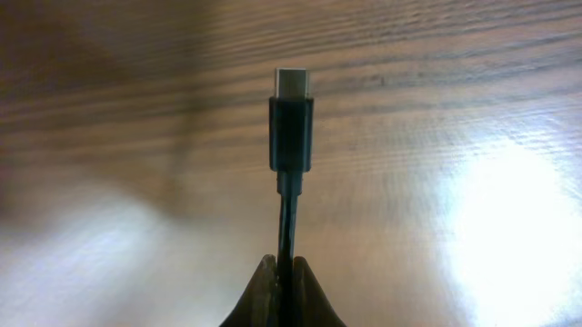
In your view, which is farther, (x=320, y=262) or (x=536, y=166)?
(x=320, y=262)

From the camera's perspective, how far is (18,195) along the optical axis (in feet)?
0.56

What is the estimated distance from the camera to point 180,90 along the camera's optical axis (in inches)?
4.96

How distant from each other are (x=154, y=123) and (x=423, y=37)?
117mm

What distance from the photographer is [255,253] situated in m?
0.17

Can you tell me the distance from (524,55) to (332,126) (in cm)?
7.1

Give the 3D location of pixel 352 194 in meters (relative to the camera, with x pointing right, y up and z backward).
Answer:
(0.030, -0.015, -0.139)

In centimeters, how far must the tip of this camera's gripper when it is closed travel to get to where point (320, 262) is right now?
7.4

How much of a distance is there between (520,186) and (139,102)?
17.1 centimetres

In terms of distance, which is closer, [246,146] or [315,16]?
[315,16]

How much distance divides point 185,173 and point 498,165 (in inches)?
5.58

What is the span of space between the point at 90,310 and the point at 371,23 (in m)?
0.27

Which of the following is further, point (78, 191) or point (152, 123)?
point (78, 191)

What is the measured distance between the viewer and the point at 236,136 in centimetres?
13.3

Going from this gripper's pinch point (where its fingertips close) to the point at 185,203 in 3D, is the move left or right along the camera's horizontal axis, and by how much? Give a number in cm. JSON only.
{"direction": "left", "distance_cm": 5.5}

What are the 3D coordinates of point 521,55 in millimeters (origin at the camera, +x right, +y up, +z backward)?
(81, 37, -102)

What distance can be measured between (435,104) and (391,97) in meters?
0.02

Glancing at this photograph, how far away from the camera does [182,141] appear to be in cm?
13.8

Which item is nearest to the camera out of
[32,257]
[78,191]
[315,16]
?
[315,16]

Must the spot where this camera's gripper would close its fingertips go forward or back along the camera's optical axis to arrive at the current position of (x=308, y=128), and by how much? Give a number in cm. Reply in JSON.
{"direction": "back", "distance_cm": 1.8}

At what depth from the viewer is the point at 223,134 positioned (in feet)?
0.44

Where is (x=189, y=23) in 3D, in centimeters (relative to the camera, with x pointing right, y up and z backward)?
(-3.8, 5.4, -11.2)

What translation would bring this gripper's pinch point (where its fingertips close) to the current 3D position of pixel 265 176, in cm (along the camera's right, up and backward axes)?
(-1.1, 2.8, -4.6)

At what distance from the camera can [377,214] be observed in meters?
0.14

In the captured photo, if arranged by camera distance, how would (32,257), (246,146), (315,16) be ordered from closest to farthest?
(315,16) → (246,146) → (32,257)

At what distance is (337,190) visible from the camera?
0.14 metres

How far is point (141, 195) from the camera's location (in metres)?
0.16
